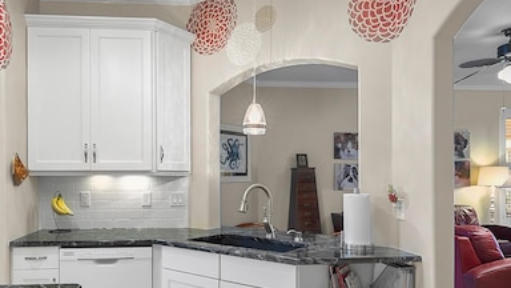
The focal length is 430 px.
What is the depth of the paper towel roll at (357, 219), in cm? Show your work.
Edge pixels: (357, 192), (357, 246)
Actual size ≈ 30.8 cm
Size in the image = 246 - 192 = 54 px
Depth = focal length × actual size / size in the image = 430 × 30.8 / 54 = 245.3 cm
